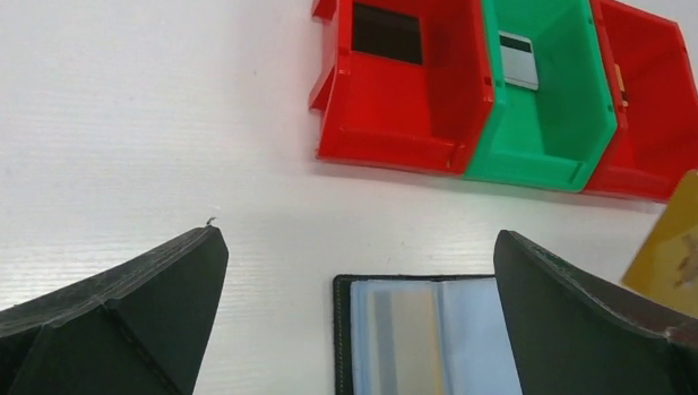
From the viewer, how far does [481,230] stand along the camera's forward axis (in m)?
0.409

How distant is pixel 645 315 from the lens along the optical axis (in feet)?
0.260

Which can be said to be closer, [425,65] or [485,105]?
[485,105]

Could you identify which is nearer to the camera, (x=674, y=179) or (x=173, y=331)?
(x=173, y=331)

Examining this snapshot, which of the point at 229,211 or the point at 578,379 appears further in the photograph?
the point at 229,211

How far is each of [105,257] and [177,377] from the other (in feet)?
0.727

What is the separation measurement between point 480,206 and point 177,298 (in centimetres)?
33.6

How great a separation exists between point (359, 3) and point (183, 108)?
184mm

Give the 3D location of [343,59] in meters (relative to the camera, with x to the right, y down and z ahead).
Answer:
(-0.003, -0.090, 0.319)

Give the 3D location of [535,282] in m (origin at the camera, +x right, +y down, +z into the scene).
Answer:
(0.042, 0.019, 0.109)

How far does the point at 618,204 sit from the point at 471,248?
18.6cm

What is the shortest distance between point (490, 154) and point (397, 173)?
7.5 cm

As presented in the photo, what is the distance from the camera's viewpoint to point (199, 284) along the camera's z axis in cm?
13.1

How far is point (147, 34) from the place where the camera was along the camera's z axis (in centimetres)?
36.5

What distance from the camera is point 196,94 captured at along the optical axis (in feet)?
1.189

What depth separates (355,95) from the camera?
40.4cm

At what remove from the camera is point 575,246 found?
43.8 cm

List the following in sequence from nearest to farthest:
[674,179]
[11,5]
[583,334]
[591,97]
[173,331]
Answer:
[583,334]
[173,331]
[11,5]
[591,97]
[674,179]

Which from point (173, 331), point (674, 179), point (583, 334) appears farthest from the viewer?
point (674, 179)

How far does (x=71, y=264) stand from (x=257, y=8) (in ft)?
0.781

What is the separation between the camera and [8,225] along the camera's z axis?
0.979ft

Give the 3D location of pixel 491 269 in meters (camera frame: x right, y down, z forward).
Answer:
(0.118, 0.059, 0.401)

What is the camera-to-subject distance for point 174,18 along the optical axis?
0.375m
